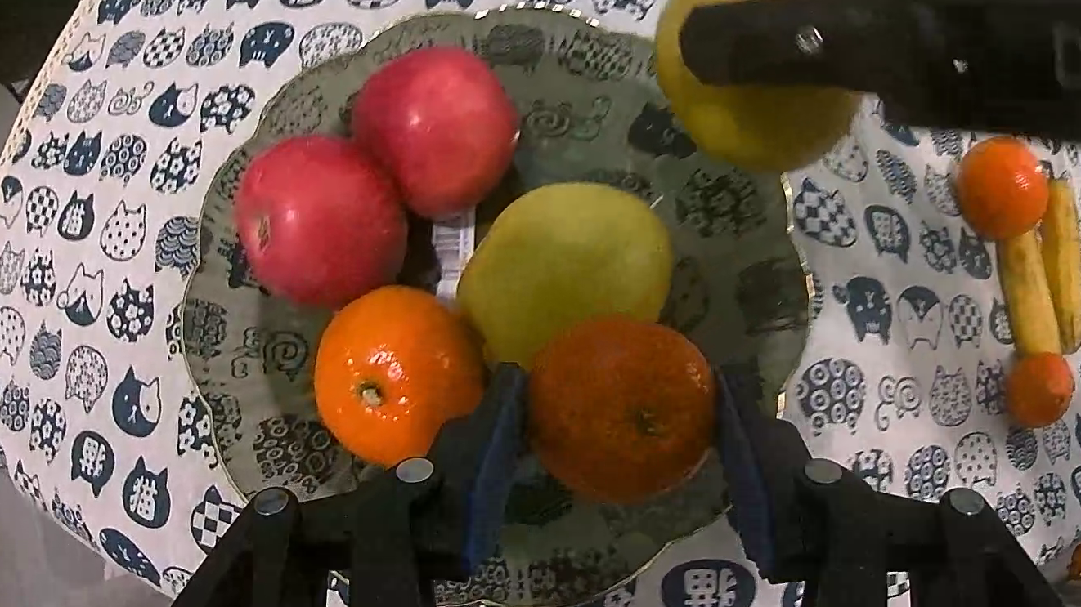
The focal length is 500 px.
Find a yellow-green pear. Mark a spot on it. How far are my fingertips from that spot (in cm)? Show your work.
Where the fingertips would meet: at (613, 376), depth ≈ 13.1 cm
Yellow-green pear: at (566, 267), depth ≈ 15.9 cm
Forward = object depth − fingertip depth = 15.9 − 13.1 = 2.8 cm
Right of the fingertips ≈ -1.5 cm
Down from the fingertips ≈ -2.8 cm
Total distance = √(forward² + right² + down²) = √(2.8² + (-1.5)² + (-2.8)²) = 4.2 cm
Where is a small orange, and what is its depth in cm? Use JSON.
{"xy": [1001, 187], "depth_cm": 24.0}
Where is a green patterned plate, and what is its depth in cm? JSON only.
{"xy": [725, 202], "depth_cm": 23.1}
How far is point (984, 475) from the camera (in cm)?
21.1
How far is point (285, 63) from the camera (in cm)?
23.7
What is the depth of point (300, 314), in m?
0.19
